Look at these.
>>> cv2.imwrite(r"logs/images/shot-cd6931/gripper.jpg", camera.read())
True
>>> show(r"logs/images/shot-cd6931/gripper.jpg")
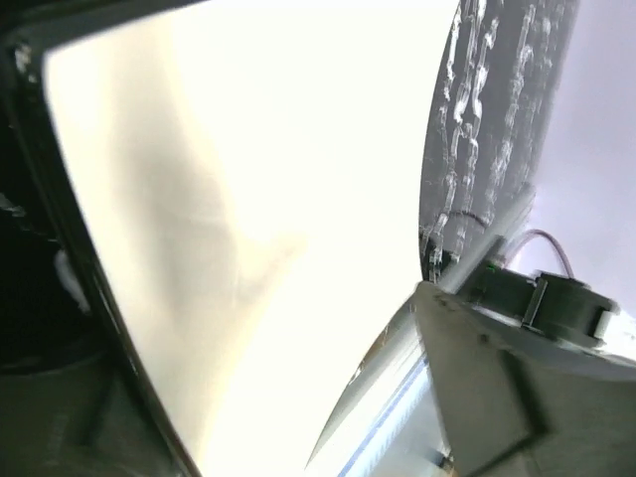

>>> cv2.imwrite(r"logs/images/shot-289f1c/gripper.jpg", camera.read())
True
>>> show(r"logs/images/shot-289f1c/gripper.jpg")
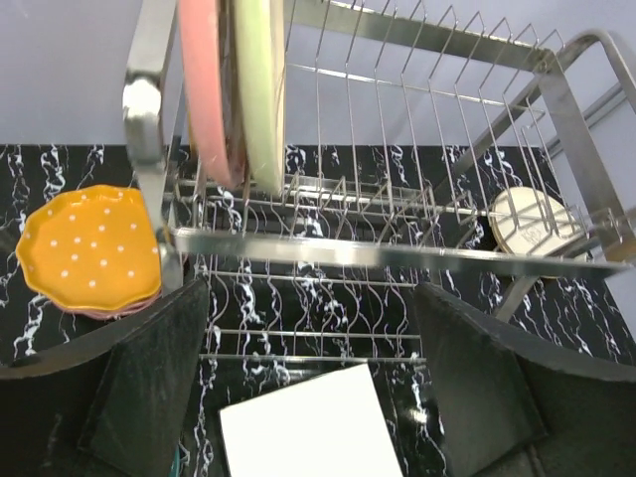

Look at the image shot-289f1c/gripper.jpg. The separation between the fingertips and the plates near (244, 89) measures 96 millimeters.
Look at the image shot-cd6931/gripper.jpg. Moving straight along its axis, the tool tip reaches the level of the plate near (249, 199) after 32 millimeters.
